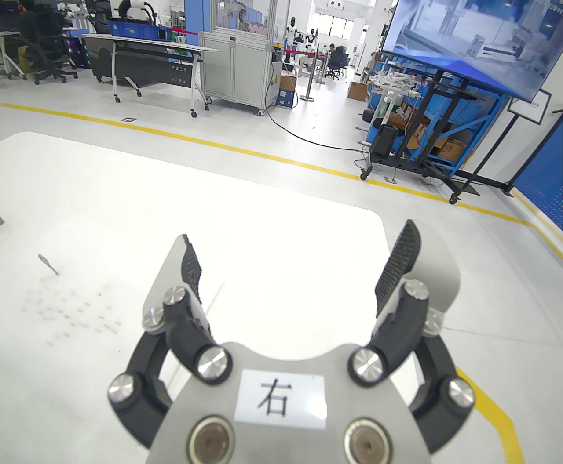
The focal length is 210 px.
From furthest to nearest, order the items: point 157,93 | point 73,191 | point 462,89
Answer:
point 157,93, point 462,89, point 73,191

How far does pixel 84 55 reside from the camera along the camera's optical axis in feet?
10.437

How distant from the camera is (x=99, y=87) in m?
2.800

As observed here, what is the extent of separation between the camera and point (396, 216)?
1699mm

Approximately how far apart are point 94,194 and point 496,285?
205.5 centimetres

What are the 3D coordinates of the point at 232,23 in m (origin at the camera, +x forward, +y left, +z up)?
(2.627, 0.651, 2.519)

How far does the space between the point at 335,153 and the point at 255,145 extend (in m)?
0.927

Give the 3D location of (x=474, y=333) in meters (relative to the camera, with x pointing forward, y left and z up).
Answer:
(1.022, -1.013, -0.612)

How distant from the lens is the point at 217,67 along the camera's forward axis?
2.651m

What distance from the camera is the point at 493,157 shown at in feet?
7.667

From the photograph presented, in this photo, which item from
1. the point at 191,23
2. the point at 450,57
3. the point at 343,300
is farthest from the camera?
the point at 191,23

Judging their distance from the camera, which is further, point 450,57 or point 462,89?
point 462,89

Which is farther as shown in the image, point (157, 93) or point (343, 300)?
point (157, 93)

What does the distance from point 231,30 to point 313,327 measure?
339.0 cm

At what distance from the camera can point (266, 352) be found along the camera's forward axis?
0.837ft

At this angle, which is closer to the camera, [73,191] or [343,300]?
[343,300]

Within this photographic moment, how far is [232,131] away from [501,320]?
2760 millimetres

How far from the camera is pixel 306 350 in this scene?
0.263 metres

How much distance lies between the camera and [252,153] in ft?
6.972

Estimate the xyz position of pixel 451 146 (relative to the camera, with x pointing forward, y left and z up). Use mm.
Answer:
(2327, -1939, 809)

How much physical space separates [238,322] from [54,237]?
33.1 centimetres

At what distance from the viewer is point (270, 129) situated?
8.691ft

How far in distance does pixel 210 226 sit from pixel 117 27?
319.9cm
